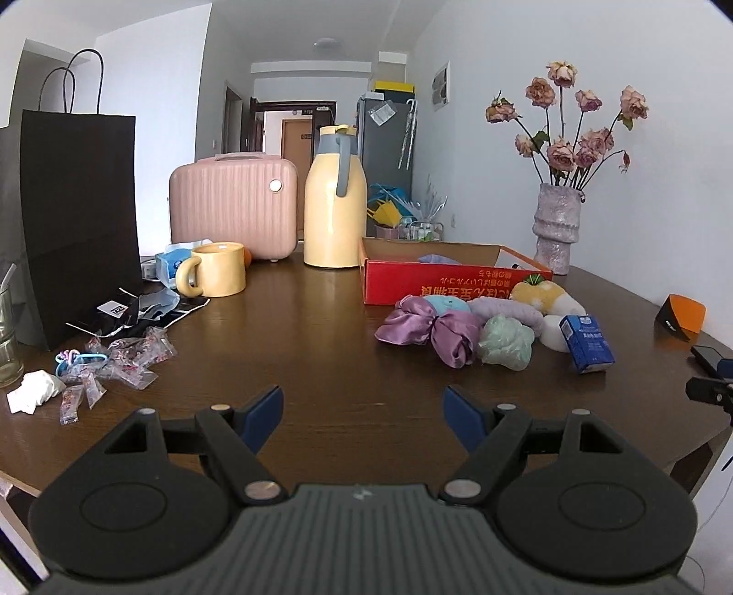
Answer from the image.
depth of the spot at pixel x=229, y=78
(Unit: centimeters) 297.5
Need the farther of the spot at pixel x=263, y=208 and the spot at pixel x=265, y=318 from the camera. spot at pixel x=263, y=208
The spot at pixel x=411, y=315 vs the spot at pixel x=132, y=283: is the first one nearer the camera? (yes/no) yes
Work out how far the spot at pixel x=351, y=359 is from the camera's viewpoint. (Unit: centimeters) 37.5
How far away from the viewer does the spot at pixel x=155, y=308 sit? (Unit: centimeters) 42.5
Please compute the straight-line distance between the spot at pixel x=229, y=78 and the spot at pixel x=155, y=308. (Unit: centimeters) 378.0
